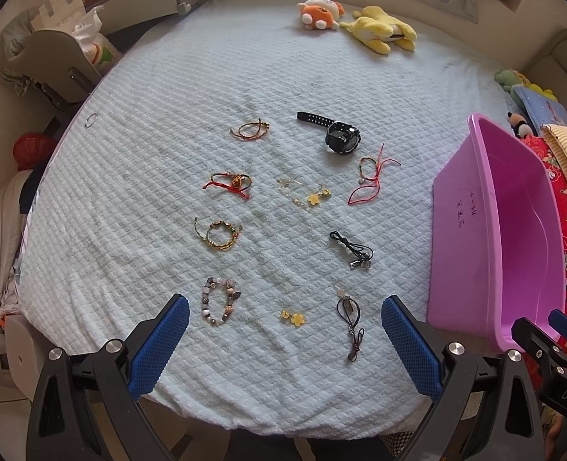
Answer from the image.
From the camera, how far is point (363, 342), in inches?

13.0 in.

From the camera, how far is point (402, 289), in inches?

13.9 in.

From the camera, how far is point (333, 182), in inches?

16.1 in.

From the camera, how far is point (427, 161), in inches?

17.1 in.

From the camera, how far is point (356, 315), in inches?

13.6 in.

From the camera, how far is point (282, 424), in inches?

11.1 in.

